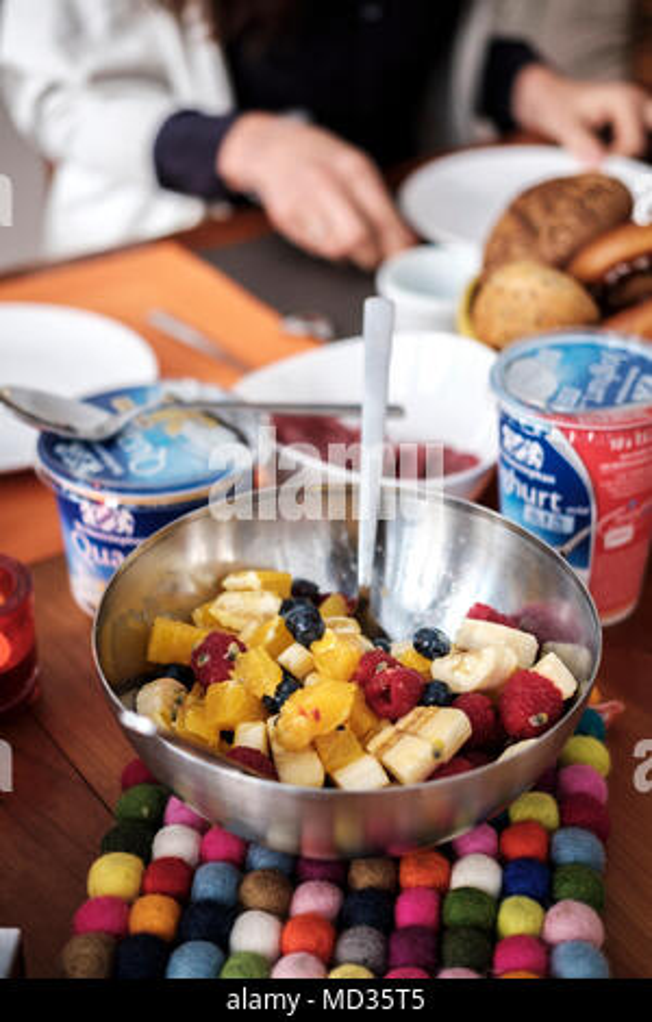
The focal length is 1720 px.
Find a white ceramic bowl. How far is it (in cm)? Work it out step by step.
Location: (414, 385)
Edge pixels: (244, 377), (494, 412)
Apparent span = √((494 − 244)² + (412 − 377)²) = 252 px
Real span ≈ 13.8 cm
Depth = focal length × real span ÷ apparent span = 1720 × 13.8 ÷ 252 = 94.2 cm
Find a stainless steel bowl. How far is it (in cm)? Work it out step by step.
Location: (403, 603)
Edge pixels: (98, 668), (598, 642)
Apparent span = √((598 − 98)² + (668 − 642)²) = 501 px
Real span ≈ 22.0 cm
Depth = focal length × real span ÷ apparent span = 1720 × 22.0 ÷ 501 = 75.5 cm
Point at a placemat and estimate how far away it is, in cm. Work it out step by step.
Location: (353, 903)
Edge pixels: (74, 916), (600, 877)
Apparent span = √((600 − 74)² + (916 − 877)²) = 527 px
Real span ≈ 20.5 cm
Depth = focal length × real span ÷ apparent span = 1720 × 20.5 ÷ 527 = 66.9 cm
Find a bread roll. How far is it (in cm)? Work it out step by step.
Location: (529, 303)
Edge pixels: (472, 309), (590, 296)
Apparent span = √((590 − 472)² + (309 − 296)²) = 119 px
Real span ≈ 6.3 cm
Depth = focal length × real span ÷ apparent span = 1720 × 6.3 ÷ 119 = 91.1 cm
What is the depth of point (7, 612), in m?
0.754
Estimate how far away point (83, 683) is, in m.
0.798
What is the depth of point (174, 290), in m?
1.140
